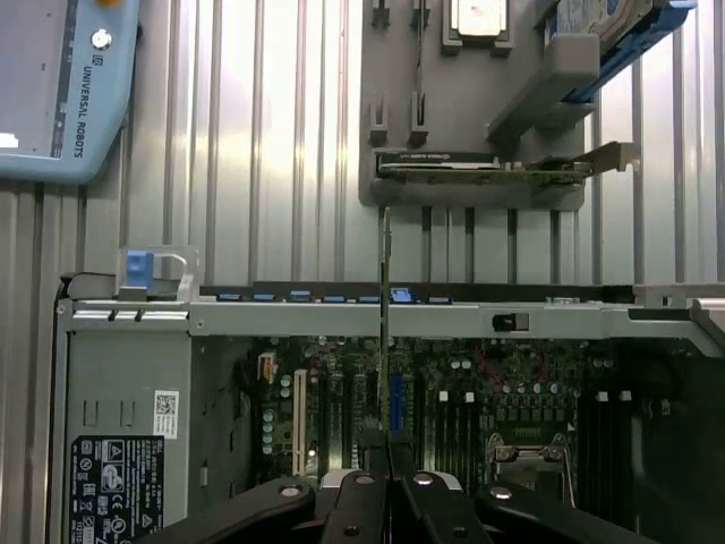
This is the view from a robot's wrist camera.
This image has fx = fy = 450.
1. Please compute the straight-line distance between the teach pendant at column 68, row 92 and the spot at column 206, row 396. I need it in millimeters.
301 mm.
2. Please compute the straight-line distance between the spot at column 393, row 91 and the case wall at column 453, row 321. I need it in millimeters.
256 mm.
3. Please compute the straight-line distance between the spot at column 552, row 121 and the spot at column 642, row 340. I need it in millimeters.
205 mm.
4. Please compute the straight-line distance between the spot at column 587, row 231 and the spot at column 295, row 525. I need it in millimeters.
403 mm.
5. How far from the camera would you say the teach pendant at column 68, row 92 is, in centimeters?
38.0 cm.
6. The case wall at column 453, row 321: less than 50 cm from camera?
Yes.
